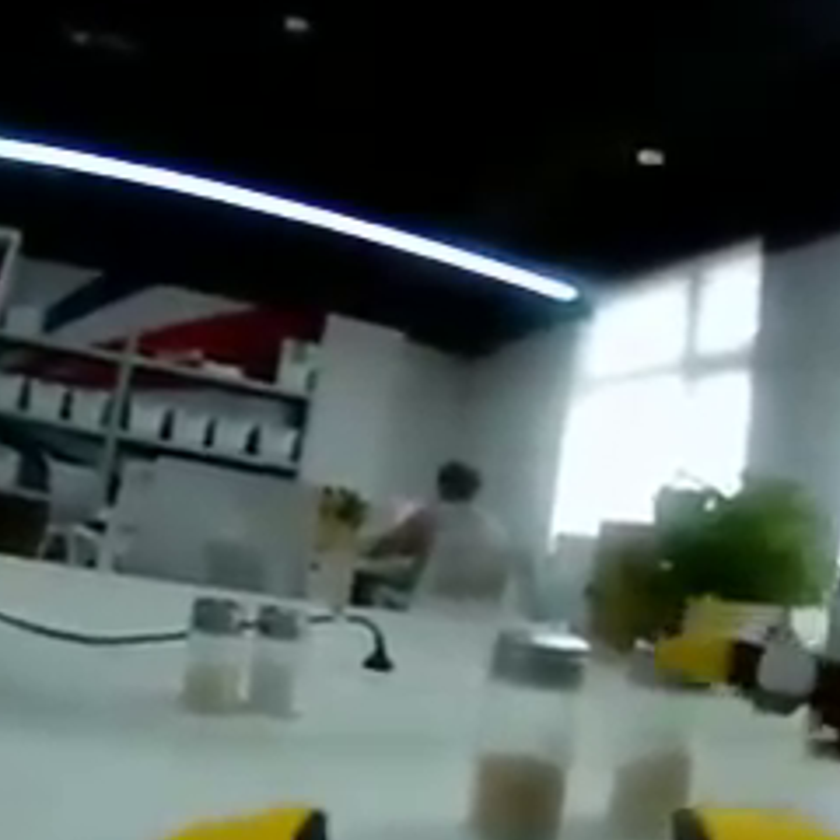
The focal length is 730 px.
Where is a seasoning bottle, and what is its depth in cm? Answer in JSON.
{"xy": [530, 726], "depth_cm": 39.0}
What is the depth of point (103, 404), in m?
4.653
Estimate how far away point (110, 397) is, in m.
4.676
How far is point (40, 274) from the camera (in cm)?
453.3
